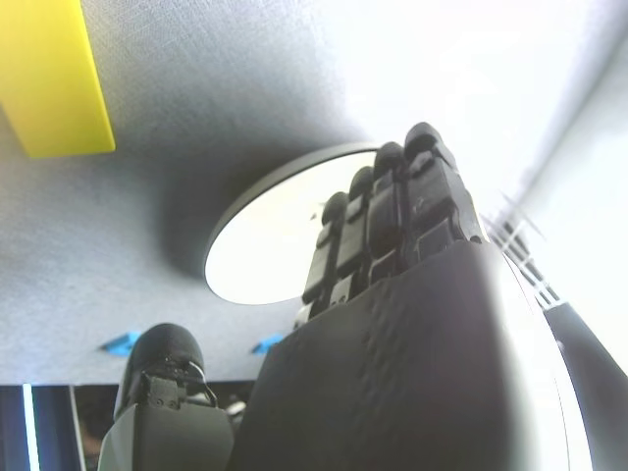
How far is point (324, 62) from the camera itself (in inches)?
6.27

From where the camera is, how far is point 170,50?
0.409 ft

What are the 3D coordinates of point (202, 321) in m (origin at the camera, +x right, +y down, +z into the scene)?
(-0.139, 0.074, 0.337)

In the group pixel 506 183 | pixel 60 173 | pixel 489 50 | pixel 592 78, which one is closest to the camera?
pixel 60 173

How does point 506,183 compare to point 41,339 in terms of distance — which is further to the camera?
point 506,183

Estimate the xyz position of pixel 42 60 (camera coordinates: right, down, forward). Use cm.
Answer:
(-9.5, -6.2, 10.1)

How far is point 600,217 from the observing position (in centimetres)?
41.0

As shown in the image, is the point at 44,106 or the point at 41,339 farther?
the point at 41,339

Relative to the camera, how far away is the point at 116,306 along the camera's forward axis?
24.4 cm

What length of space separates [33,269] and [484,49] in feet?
0.987

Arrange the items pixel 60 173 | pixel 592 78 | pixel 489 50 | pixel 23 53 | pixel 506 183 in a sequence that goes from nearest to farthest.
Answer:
1. pixel 23 53
2. pixel 60 173
3. pixel 489 50
4. pixel 592 78
5. pixel 506 183

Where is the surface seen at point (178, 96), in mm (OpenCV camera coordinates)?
(-68, -67, 140)

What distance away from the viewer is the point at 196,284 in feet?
0.896

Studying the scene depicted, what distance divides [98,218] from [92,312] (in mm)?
104

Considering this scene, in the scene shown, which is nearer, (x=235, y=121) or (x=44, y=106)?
(x=44, y=106)

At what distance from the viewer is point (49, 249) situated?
0.173 meters

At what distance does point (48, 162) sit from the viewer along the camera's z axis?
0.136m

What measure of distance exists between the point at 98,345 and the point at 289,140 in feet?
0.810

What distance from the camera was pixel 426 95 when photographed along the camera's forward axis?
214 mm

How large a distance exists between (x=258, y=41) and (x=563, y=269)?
1.908 feet

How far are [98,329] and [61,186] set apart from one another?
157 millimetres

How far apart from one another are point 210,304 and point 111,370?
13.1cm

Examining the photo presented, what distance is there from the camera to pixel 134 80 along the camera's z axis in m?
0.127
